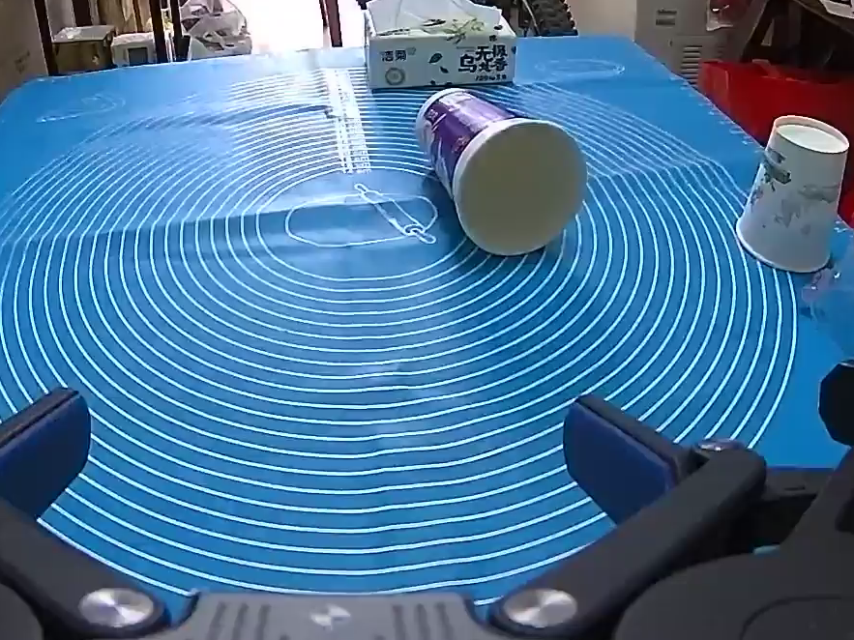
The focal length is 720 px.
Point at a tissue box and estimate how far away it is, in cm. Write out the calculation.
Location: (425, 37)
Endpoints: (366, 39), (515, 35)
Apparent size = √((515 - 366)² + (39 - 35)²) = 149 px
True size ≈ 13.4 cm
Distance = focal length · true size / apparent size = 720 · 13.4 / 149 = 64.8 cm
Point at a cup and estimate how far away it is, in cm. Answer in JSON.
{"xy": [784, 228], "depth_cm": 37.6}
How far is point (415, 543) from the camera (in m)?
0.259
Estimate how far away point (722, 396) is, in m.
0.305
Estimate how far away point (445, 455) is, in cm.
29.7
